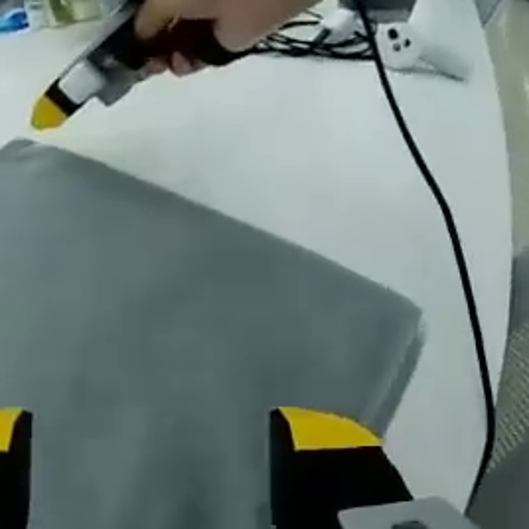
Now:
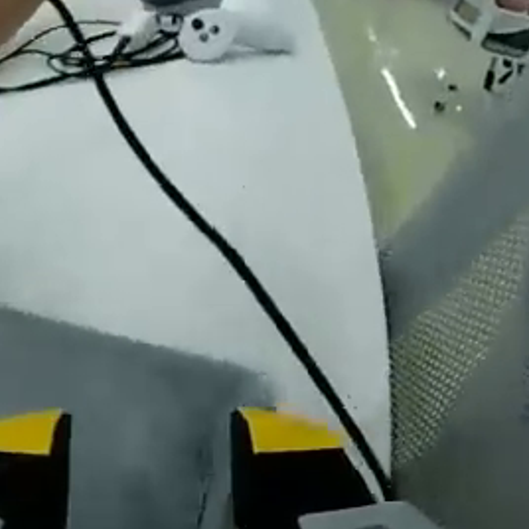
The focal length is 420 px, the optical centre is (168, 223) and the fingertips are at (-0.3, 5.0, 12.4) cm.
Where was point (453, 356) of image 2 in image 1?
out of view
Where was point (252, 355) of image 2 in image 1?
[418, 295]
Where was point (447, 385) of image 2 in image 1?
out of view
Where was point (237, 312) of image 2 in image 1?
[419, 257]
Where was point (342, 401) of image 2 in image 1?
[484, 352]
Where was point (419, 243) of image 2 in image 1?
out of view
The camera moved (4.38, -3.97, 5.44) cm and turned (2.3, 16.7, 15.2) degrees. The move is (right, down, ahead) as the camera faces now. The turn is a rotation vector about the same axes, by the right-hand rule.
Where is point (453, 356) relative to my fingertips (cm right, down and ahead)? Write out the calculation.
Match in image 1: out of view, so can't triangulate
Depth by eye ≈ 15.7 cm
Right of the camera ≈ 13.4 cm
Down from the camera ≈ 6.3 cm
From the fingertips = (right, down, depth) - fingertips = (13.4, 6.3, 15.7) - (-0.3, 5.0, 12.4) = (13.7, 1.3, 3.3) cm
Between the fingers? no
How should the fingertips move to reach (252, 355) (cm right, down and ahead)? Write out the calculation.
Match in image 1: (418, 295)
Lens distortion: noticeable, but triangulation still works here
Without the rotation = (418, 295) rotated by (-2.3, -16.7, -15.2) degrees = (286, 257)
Disparity in y = 257 - 355 = -98 px
Pixels from centre = 257 - 223 = 34 px
Depth = (focal length · move down - pixels from centre · move ahead) / disparity = (420 · (-3.97) - 34 · 5.44) / (-98) = (-1667.4 - 184.96) / (-98) = -1852.36 / (-98) = 18.9 cm
Right of the camera ≈ 4.0 cm
Down from the camera ≈ 6.3 cm
From the fingertips = (right, down, depth) - fingertips = (4.0, 6.3, 18.9) - (-0.3, 5.0, 12.4) = (4.3, 1.3, 6.5) cm
Between the fingers? no
